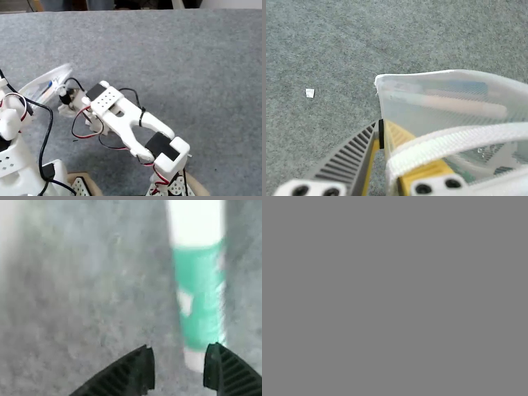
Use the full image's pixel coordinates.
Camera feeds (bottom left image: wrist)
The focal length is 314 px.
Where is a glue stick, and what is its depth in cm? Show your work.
Pixel: (197, 268)
Opposite edges: (175, 272), (224, 272)
Size in the image = 224 - 175 = 49 px
Physical size: about 2.0 cm
Depth = focal length * physical size / size in the image = 314 * 2.0 / 49 = 12.8 cm
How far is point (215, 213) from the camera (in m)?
0.112
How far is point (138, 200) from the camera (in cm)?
11.8
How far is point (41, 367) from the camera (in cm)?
17.1
